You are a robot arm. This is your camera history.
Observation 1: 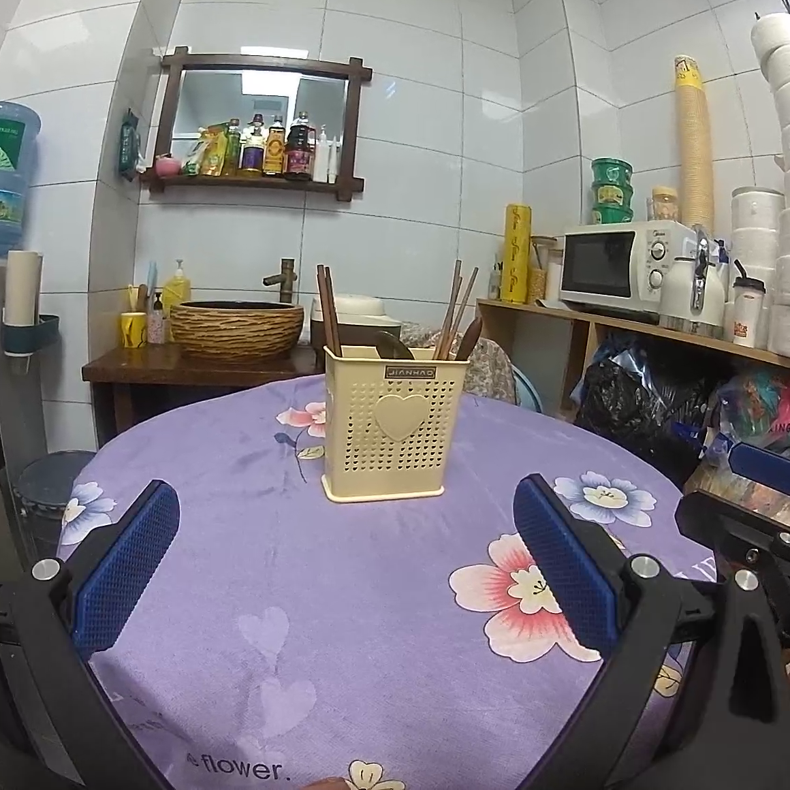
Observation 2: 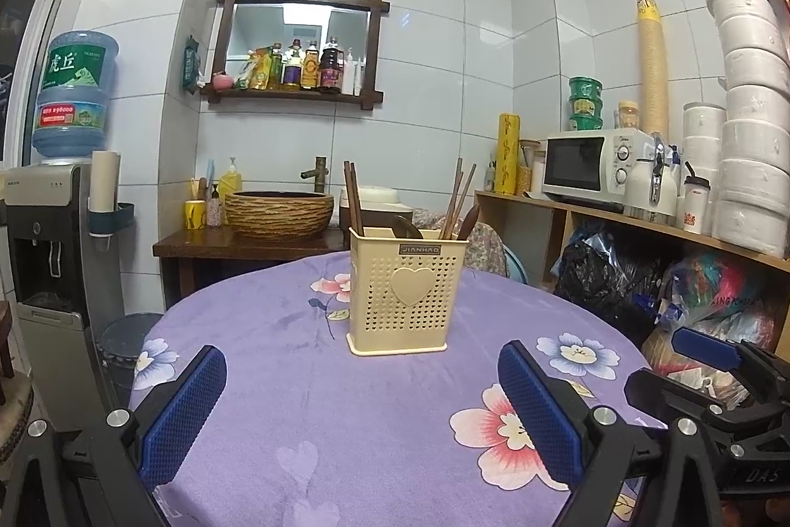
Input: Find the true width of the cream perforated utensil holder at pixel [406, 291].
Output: approx. 13.6 centimeters
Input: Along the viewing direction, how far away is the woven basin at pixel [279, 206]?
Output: approx. 99.8 centimeters
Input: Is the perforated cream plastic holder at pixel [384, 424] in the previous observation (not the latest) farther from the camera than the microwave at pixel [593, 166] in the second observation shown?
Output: no
